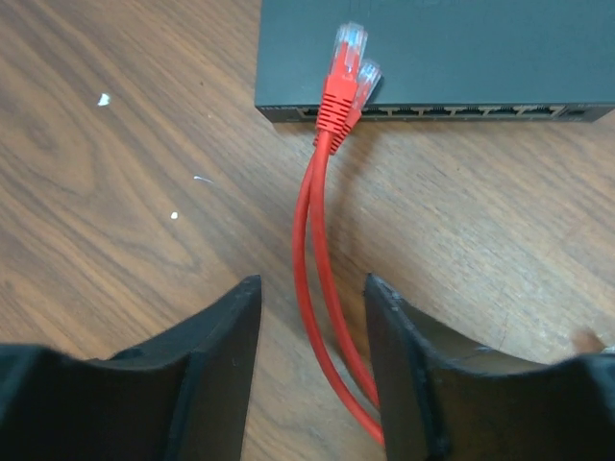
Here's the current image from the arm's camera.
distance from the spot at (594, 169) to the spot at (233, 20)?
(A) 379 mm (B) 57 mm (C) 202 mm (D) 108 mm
C
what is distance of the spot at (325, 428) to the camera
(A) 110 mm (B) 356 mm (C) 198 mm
C
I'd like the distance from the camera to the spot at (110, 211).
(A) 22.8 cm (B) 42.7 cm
A
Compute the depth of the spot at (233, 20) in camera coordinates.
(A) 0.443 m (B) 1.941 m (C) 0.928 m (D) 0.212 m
D
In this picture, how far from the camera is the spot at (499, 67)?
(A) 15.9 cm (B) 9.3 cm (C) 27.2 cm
A
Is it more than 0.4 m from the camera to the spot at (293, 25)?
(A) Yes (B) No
B
